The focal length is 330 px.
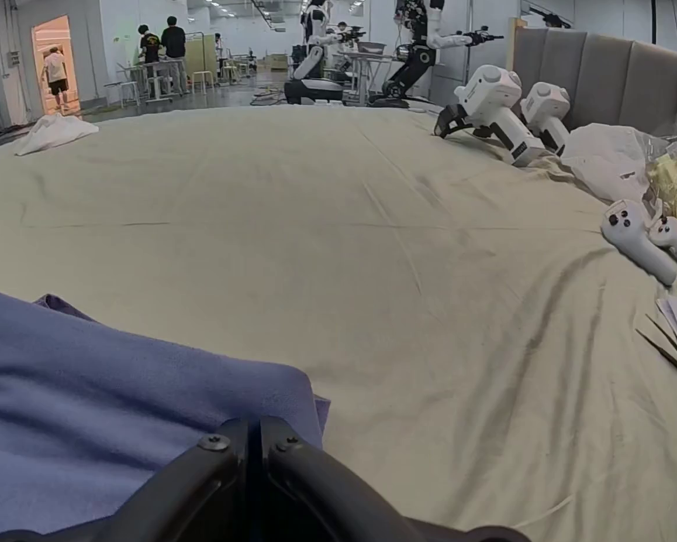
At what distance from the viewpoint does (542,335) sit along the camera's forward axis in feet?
0.66

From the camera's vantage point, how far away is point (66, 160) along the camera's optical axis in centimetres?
44.4

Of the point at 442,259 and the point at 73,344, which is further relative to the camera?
the point at 442,259

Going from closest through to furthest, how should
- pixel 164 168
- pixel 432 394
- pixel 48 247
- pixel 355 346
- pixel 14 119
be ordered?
pixel 432 394
pixel 355 346
pixel 48 247
pixel 164 168
pixel 14 119

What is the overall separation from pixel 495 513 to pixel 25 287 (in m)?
0.32

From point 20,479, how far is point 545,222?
1.626 feet

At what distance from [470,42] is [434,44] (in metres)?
0.29

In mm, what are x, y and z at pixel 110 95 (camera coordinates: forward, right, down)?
(4741, -4161, -3493)

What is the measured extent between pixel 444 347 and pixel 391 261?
0.281 feet

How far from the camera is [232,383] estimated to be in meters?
0.11

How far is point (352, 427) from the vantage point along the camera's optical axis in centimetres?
13.9

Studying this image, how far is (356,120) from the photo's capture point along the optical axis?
0.73 metres

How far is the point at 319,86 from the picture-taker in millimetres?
3526

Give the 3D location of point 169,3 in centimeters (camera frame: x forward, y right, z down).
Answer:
(464.0, -299.3, -546.1)

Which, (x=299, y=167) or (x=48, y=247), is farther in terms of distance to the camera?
(x=299, y=167)

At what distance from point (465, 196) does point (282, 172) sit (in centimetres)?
22.4

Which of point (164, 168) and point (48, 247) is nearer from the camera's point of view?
point (48, 247)

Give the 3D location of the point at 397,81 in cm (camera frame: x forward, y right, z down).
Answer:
(240.5, 53.7, -150.1)

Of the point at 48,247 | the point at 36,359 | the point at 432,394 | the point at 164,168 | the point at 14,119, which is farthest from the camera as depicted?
the point at 14,119

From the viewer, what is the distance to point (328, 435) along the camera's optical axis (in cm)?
13.5

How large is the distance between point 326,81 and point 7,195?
3962 millimetres

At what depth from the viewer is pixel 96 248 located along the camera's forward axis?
0.22 m

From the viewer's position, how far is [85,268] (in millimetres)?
200
